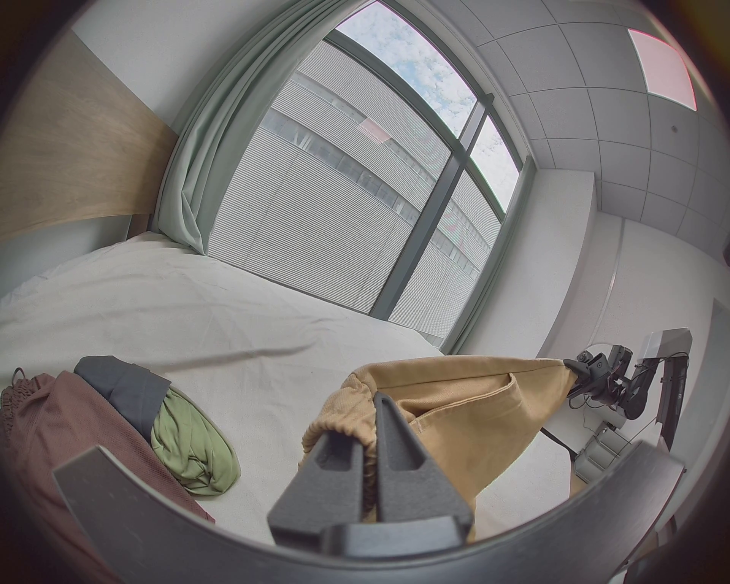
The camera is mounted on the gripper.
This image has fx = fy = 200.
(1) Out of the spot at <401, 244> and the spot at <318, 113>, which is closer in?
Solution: the spot at <318, 113>
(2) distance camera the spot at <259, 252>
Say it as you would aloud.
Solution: one hundred five centimetres
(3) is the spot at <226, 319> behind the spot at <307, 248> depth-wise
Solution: nope
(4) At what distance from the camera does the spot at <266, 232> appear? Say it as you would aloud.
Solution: one hundred three centimetres
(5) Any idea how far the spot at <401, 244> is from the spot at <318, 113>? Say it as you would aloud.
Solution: one hundred ten centimetres
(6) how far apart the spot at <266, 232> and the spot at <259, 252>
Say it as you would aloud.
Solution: twelve centimetres
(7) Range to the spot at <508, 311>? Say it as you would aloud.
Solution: one hundred seventy-five centimetres
